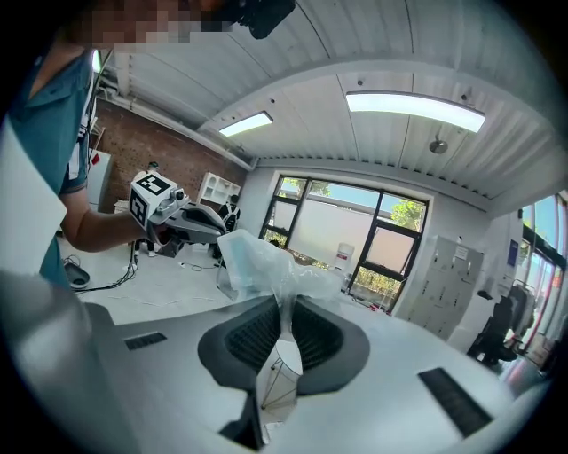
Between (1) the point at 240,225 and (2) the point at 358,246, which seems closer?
(2) the point at 358,246

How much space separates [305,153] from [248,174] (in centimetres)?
287.3

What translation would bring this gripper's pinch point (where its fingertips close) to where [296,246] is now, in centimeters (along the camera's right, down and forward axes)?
(33.6, 63.9, 423.8)

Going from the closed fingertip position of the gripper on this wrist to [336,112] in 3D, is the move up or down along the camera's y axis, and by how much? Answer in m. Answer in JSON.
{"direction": "up", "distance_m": 2.096}

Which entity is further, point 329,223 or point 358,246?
point 329,223

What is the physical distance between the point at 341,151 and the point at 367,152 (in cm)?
67.5

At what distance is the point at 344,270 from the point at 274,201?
11.425 ft

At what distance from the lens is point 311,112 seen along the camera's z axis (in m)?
2.093

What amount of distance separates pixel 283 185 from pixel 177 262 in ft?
13.957

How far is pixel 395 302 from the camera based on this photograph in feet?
8.379

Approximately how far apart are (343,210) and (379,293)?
98.66 inches

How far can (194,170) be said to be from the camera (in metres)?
3.807

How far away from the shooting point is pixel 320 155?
360.5cm

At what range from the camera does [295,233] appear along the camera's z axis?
4417 millimetres

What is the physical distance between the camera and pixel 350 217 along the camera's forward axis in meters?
3.605

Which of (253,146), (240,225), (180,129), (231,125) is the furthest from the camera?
(240,225)

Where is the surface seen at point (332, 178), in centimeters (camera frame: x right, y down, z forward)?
(139.0, -144.7, 384.5)

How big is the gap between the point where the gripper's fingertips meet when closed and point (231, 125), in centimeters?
347.7

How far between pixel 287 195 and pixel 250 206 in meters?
1.552

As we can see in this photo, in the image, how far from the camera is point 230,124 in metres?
2.447

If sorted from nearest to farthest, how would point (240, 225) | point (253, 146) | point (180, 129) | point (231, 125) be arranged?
point (231, 125)
point (180, 129)
point (253, 146)
point (240, 225)

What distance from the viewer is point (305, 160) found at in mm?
4017

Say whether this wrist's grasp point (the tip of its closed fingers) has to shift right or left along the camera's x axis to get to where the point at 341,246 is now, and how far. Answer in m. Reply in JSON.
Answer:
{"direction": "right", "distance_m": 1.235}

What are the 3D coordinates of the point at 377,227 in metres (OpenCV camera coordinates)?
(2.437, 0.041, 3.195)

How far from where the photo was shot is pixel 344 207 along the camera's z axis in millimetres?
3722

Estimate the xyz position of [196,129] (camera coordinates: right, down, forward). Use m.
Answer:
(-2.828, -3.044, 3.172)

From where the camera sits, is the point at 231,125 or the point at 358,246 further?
the point at 358,246
